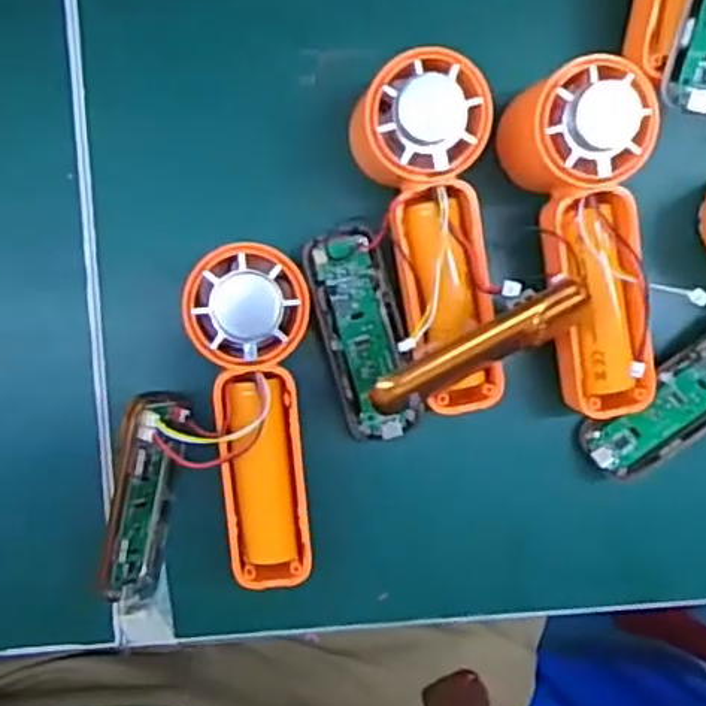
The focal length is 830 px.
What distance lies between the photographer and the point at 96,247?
0.325 m

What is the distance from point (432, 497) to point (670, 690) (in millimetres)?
755

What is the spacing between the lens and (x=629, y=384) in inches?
13.20

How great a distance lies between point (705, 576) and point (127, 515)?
25.5 cm

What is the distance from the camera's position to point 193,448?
1.050 feet

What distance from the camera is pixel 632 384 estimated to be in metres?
0.335

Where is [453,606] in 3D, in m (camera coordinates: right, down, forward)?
(0.043, 0.112, 0.365)

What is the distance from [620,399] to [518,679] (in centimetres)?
26.5

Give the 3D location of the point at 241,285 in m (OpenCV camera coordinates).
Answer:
(-0.040, -0.023, 0.287)

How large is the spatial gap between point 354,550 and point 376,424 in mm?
58

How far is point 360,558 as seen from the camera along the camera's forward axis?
0.352 metres

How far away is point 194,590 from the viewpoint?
332 millimetres

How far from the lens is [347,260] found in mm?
327

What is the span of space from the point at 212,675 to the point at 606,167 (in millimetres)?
330

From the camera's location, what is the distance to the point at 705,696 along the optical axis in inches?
38.19

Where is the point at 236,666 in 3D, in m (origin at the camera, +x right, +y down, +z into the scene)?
(-0.066, 0.177, 0.452)

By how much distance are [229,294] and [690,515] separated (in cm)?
23.1

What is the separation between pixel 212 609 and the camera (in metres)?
0.333
